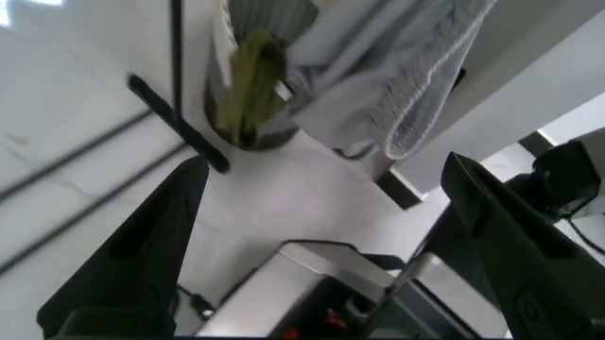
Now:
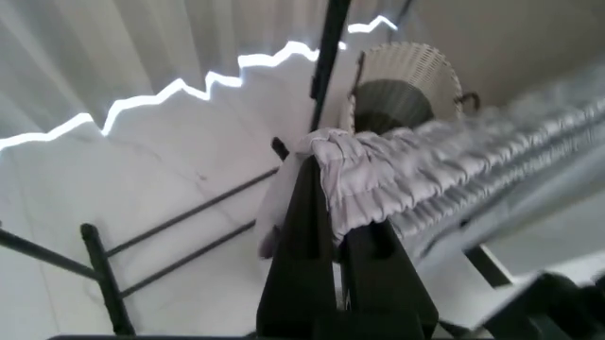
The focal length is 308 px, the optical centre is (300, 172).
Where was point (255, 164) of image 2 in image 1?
[108, 113]
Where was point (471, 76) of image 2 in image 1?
out of view
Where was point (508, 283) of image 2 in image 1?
[418, 202]
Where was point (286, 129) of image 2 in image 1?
[147, 64]
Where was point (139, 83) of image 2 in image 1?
out of view
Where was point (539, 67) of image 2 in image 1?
out of view
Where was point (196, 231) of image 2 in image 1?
[21, 220]
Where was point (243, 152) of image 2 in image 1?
[85, 98]
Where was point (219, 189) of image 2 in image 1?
[54, 153]
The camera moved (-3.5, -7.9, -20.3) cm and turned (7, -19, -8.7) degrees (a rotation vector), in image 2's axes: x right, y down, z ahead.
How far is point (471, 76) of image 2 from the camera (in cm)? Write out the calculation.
In image 1: out of view, so can't triangulate
Estimated depth ≈ 144.1 cm
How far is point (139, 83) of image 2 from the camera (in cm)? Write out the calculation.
In image 1: out of view, so can't triangulate
Estimated depth ≈ 123.5 cm
